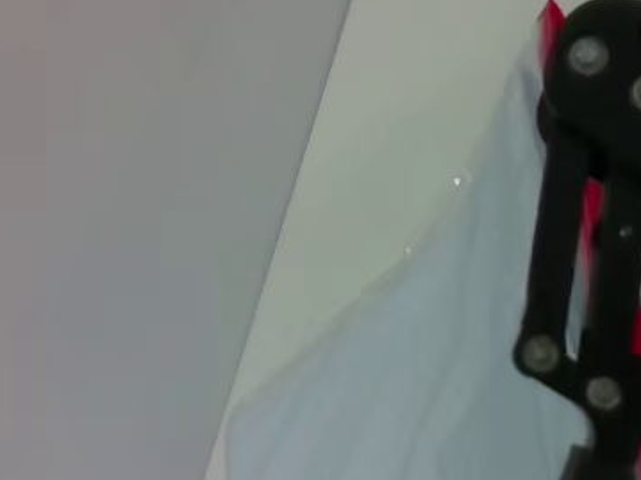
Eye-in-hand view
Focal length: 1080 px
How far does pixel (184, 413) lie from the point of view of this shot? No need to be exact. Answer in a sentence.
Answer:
It's 19 inches away.
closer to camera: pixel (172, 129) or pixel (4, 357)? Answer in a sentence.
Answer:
Pixel (4, 357) is nearer the lens.
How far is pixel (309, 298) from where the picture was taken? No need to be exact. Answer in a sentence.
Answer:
It's roughly 20 inches from the lens.
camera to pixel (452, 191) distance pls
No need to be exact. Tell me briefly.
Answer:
Looks like 17 inches.
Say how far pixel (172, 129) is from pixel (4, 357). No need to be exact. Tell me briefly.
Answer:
~6 inches
